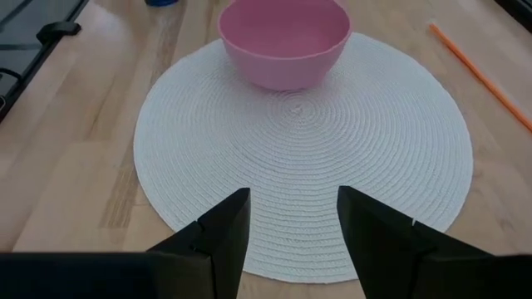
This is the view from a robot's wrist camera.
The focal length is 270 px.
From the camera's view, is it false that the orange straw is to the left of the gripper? yes
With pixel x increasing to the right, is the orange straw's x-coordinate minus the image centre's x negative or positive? positive
